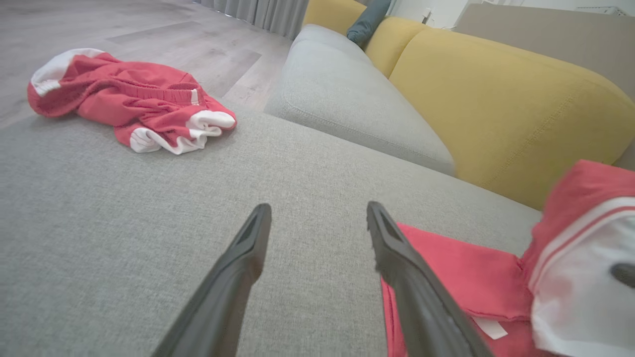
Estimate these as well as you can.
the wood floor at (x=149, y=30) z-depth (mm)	1627
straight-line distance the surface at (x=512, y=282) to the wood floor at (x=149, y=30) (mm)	2297
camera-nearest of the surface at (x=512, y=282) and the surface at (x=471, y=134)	surface at (x=512, y=282)
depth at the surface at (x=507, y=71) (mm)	685
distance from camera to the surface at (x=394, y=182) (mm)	355
